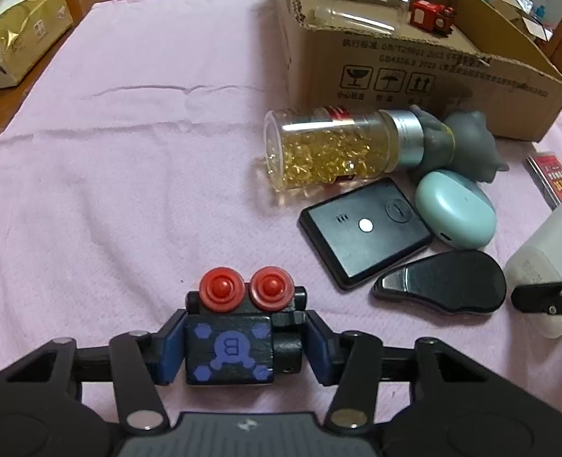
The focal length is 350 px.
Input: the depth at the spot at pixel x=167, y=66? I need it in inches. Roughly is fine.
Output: 10 in, roughly.
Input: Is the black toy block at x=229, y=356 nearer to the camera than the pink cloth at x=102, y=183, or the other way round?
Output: Should be the black toy block.
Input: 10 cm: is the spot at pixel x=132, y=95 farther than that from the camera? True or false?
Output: true
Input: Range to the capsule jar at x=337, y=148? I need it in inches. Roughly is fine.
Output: It's about 7 in away.
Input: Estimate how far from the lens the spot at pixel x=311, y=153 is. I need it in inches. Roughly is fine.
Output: The depth is 7 in.
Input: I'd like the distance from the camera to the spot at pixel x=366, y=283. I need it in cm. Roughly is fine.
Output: Roughly 18 cm.
